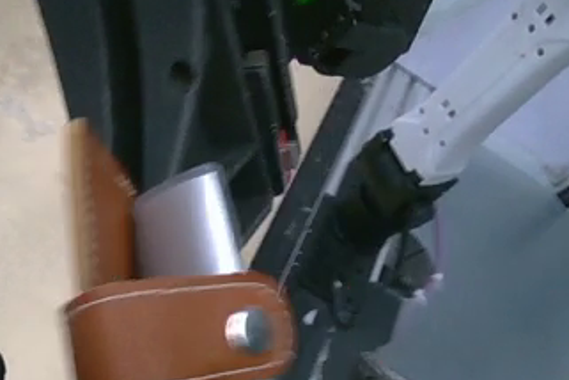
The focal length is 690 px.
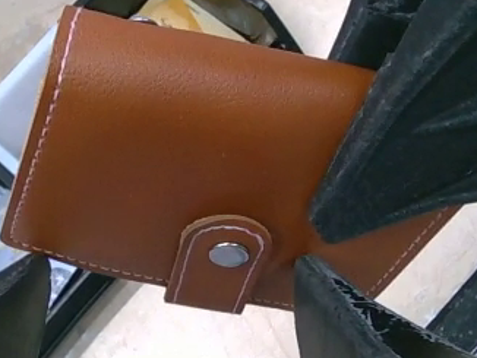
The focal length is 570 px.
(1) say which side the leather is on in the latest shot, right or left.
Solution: left
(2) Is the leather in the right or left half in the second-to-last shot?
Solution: left
